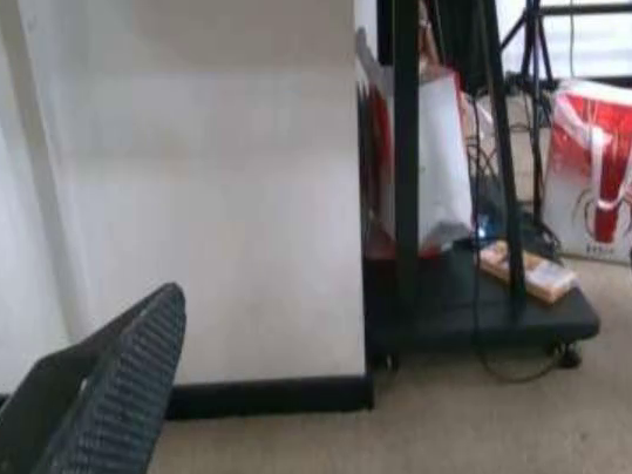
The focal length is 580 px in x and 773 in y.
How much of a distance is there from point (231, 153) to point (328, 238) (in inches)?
6.75

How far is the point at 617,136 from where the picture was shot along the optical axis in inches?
47.52

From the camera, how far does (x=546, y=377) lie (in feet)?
3.19

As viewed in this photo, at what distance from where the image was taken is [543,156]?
1545 mm

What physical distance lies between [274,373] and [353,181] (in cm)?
27.4

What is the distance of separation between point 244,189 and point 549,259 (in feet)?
2.16

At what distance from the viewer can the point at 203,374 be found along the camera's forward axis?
944 mm

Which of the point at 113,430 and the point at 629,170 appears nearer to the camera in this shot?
the point at 113,430

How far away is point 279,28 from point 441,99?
0.39 m

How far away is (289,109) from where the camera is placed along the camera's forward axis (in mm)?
815

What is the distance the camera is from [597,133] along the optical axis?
122.7 centimetres

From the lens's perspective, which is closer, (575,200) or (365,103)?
(365,103)

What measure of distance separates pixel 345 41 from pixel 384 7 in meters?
0.36

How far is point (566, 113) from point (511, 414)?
0.61 meters

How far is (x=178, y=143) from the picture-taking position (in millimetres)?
835

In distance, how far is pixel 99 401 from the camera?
0.09 metres

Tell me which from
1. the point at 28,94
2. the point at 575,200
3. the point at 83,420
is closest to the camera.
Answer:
the point at 83,420

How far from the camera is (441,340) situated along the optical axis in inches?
38.12

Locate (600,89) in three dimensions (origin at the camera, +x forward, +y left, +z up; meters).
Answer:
(1.249, -0.646, 0.249)

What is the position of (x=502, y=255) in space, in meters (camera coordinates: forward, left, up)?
(1.133, -0.378, -0.029)

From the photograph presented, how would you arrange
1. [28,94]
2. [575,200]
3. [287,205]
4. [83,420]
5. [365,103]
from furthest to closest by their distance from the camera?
[575,200] → [365,103] → [287,205] → [28,94] → [83,420]

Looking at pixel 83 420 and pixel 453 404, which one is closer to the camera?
pixel 83 420

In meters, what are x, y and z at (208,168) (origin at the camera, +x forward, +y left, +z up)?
(0.844, 0.153, 0.073)
